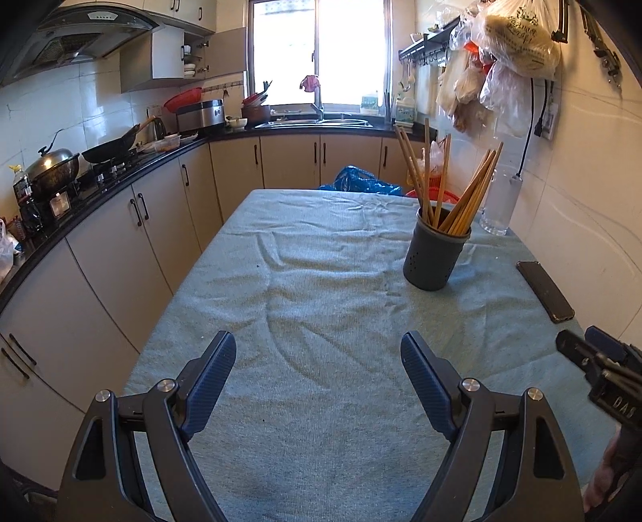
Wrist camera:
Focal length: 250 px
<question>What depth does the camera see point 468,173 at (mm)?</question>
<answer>924 mm</answer>
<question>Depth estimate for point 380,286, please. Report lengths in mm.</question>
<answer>347 mm</answer>
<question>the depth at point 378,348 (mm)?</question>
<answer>267 mm</answer>
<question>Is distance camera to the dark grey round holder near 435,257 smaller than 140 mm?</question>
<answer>no</answer>
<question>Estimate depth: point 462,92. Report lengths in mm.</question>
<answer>682 mm</answer>
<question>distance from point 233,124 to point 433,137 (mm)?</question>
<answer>1330 mm</answer>
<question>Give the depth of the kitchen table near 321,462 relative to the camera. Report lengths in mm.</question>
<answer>167 mm</answer>
